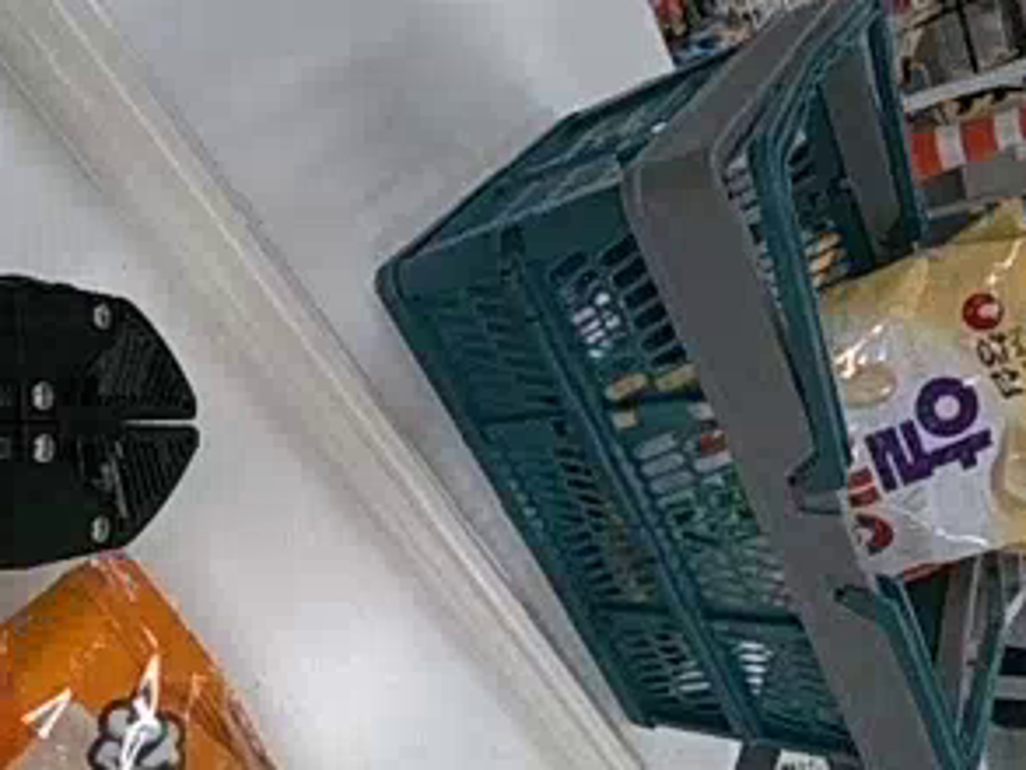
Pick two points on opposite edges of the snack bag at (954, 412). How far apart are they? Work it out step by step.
True size ≈ 14.6 cm
Edge pixels: (918, 253), (986, 550)
Size in the image = √((986 - 918)² + (550 - 253)²) = 305 px
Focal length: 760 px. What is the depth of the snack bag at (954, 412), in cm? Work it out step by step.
Depth = focal length × true size / size in the image = 760 × 14.6 / 305 = 36.4 cm
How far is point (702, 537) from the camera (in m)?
0.322
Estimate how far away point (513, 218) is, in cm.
28.0
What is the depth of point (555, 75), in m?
0.446
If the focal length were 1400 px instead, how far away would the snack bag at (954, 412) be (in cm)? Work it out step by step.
Depth = focal length × true size / size in the image = 1400 × 14.6 / 305 = 67.0 cm
